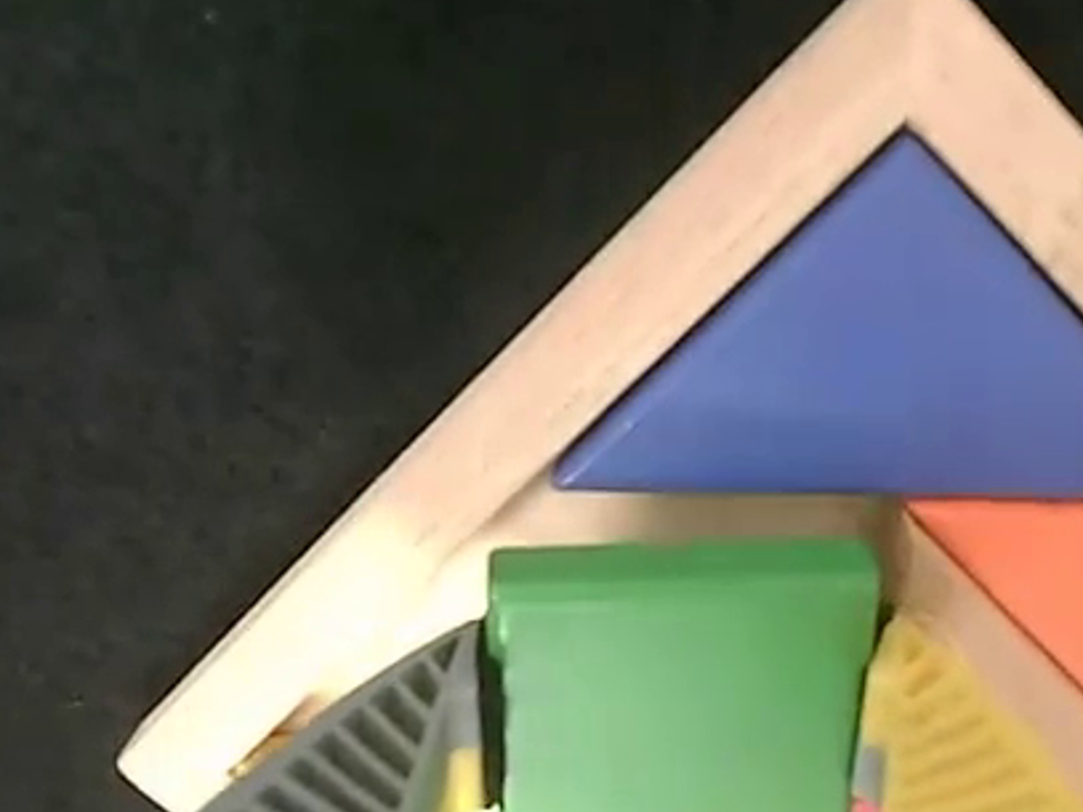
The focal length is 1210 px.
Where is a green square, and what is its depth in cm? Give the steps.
Location: (679, 680)
Edge pixels: (506, 716), (857, 704)
Size in pixels = sqrt((857 - 506)**2 + (716 - 704)**2) = 351 px
Actual size ~ 3.4 cm
Distance from the camera = focal length * actual size / size in pixels = 1210 * 3.4 / 351 = 11.7 cm
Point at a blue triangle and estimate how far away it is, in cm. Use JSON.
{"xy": [892, 352], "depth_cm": 11.5}
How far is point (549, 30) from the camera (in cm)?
11.0
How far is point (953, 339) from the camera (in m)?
0.114
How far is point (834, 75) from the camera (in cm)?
10.6
